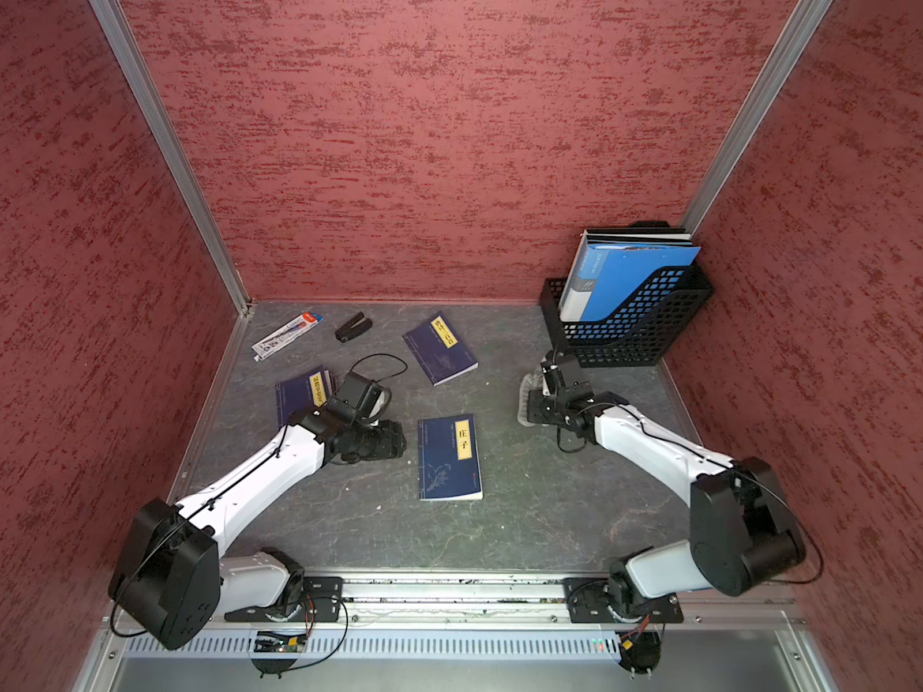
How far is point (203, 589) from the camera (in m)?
0.421
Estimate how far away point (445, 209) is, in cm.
101.9
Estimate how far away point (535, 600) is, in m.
0.772
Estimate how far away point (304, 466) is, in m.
0.552
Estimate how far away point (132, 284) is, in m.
0.808
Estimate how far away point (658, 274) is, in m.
0.953
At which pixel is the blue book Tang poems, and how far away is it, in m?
(441, 350), 1.112 m
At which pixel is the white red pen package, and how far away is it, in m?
(303, 322), 1.165 m
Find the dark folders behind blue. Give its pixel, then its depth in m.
(637, 231), 1.071 m
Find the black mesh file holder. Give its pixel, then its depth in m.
(651, 333), 1.000 m
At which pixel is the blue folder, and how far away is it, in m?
(605, 281), 0.972 m
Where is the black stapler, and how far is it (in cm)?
(360, 323), 115.9 cm
